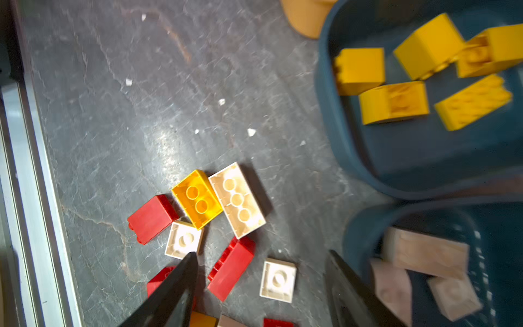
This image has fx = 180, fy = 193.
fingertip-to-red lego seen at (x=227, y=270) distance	9.2 cm
